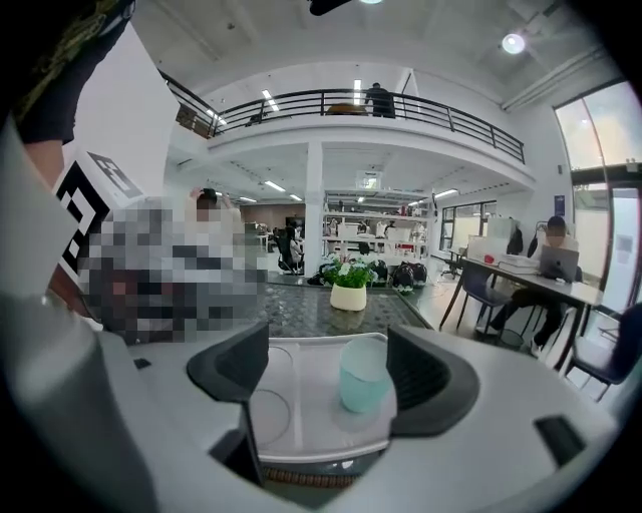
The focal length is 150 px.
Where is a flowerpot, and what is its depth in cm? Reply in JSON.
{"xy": [350, 296], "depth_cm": 47.4}
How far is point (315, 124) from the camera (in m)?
2.06
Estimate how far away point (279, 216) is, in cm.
588.4
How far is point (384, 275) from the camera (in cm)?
226.9
